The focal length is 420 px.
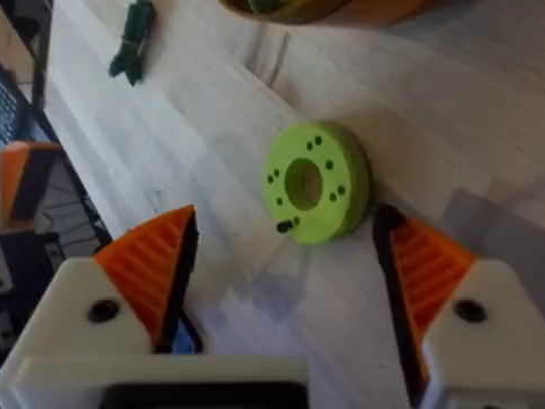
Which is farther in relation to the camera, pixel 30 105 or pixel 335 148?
pixel 30 105

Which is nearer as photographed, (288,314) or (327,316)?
(327,316)

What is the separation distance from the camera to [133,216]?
1.841 ft

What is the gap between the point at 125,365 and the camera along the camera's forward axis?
0.122 m

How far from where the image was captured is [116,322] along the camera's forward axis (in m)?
0.142

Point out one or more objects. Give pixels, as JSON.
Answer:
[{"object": "green ring-shaped vegetable", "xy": [344, 186]}]

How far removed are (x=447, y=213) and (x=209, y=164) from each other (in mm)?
245

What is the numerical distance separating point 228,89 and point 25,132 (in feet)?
2.482

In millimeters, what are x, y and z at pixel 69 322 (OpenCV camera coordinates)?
(-69, 40, 142)

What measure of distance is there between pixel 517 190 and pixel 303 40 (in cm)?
17.9

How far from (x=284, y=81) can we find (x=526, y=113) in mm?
175

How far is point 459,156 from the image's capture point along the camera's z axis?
230 millimetres

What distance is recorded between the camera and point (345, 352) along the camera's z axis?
308mm

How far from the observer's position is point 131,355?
0.128 meters

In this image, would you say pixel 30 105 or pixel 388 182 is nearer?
pixel 388 182

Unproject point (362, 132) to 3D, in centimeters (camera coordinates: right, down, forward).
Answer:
(6.0, -4.8, 27.5)

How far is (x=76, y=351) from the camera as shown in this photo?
0.431 ft

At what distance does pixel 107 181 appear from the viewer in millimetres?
618
